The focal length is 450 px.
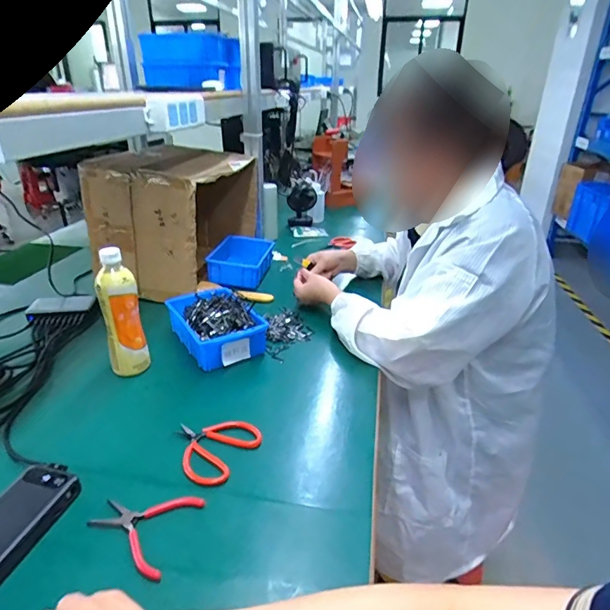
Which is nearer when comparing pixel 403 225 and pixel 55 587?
pixel 55 587

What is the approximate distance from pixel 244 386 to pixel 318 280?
0.32 meters

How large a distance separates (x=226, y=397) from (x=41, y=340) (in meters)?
0.41

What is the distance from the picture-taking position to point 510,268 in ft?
2.37

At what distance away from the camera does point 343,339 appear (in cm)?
85.0

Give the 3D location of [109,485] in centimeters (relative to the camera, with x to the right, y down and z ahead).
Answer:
(-24.4, 22.7, 55.3)

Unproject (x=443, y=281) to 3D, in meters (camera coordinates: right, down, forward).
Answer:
(0.232, -0.039, 0.750)

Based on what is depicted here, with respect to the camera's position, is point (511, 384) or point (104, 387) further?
point (511, 384)

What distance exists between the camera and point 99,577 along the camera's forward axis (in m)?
0.44

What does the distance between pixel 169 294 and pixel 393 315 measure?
0.51m

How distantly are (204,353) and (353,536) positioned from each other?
0.39 m

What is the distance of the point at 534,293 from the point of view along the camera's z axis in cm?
76.3

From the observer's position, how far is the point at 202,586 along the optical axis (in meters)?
0.44

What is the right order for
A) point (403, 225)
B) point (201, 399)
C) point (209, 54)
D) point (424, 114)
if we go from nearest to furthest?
1. point (201, 399)
2. point (424, 114)
3. point (209, 54)
4. point (403, 225)

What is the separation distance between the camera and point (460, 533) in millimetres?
932

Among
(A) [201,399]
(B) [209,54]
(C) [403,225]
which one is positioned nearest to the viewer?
(A) [201,399]

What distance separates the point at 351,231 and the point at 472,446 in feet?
4.49

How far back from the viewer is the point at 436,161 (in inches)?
43.84

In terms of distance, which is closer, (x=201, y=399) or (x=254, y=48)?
(x=201, y=399)

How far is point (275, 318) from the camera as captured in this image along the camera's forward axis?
0.94m

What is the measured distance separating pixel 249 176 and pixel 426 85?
54.3 centimetres

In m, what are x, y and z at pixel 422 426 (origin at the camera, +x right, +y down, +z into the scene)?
(0.233, 0.241, 0.886)

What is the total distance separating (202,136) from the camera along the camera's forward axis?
4.518ft
